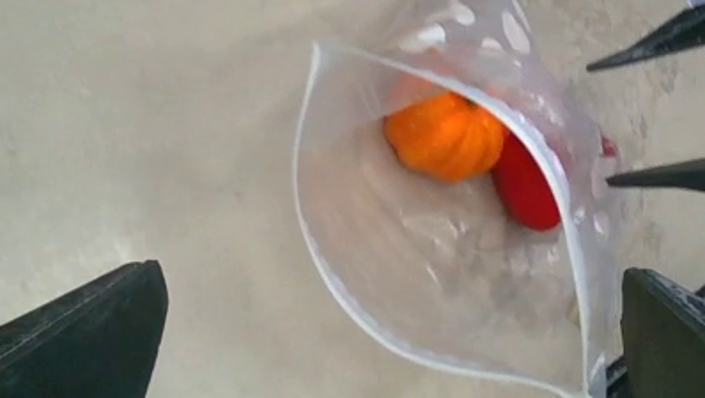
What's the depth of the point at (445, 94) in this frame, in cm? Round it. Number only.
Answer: 44
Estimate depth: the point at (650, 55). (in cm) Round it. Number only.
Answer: 42
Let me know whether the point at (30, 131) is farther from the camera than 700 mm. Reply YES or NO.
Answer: NO
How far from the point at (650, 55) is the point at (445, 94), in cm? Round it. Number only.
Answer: 12
